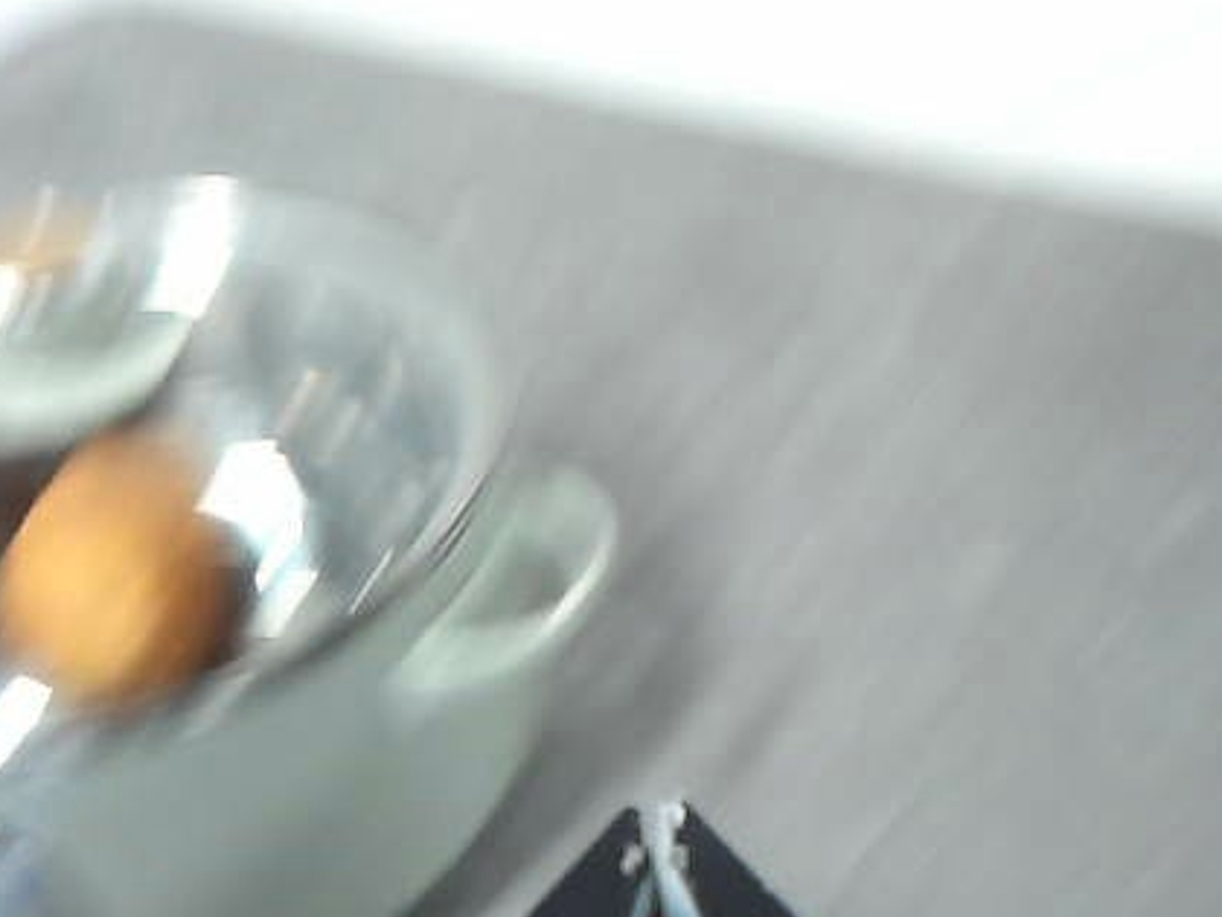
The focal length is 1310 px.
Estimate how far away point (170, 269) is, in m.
0.433
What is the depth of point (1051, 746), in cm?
45.4
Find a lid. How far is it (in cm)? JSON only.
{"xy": [269, 327], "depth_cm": 44.0}
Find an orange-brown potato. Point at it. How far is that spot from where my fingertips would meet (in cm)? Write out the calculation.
Where the fingertips would meet: pixel (656, 840), depth ≈ 13.4 cm
Orange-brown potato: pixel (114, 592), depth ≈ 38.3 cm
Forward = object depth − fingertip depth = 38.3 − 13.4 = 24.9 cm
Right of the fingertips ≈ -15.8 cm
Down from the fingertips ≈ -2.4 cm
Straight-line distance = √(forward² + right² + down²) = √(24.9² + (-15.8)² + (-2.4)²) = 29.6 cm
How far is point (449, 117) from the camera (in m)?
0.808
